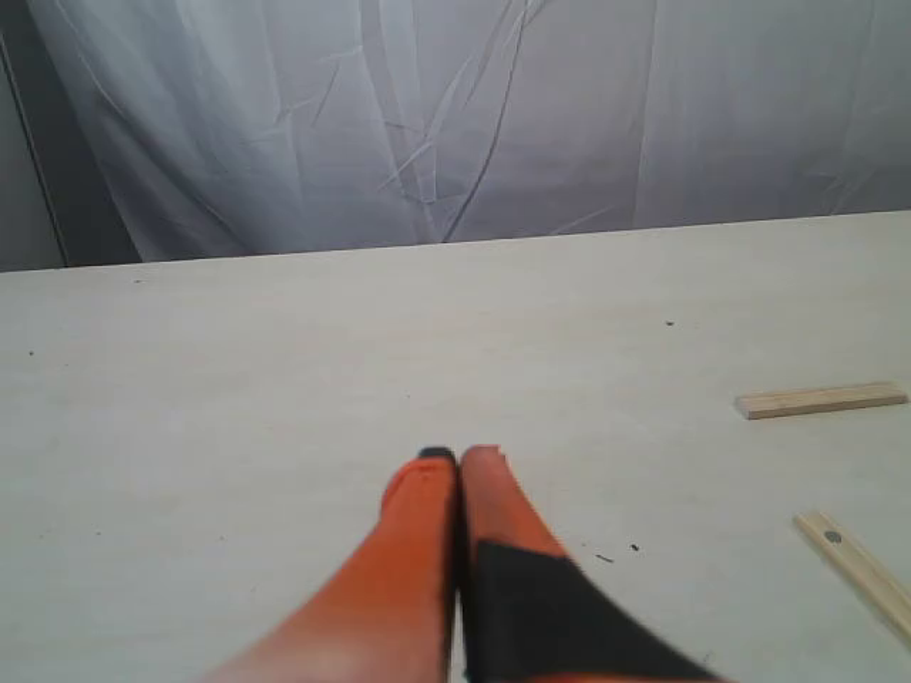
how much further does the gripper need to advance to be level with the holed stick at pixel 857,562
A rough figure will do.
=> 18 cm ahead.
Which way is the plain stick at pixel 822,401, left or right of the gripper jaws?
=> Right, no doubt.
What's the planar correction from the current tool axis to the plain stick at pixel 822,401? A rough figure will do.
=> Move the gripper 24 cm right and 14 cm down.
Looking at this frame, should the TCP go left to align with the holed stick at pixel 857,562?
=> nope
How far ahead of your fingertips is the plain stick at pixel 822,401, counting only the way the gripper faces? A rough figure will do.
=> 30 cm along the approach axis.
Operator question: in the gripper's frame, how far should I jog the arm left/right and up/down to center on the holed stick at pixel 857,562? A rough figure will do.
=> It's 19 cm right and 16 cm down.
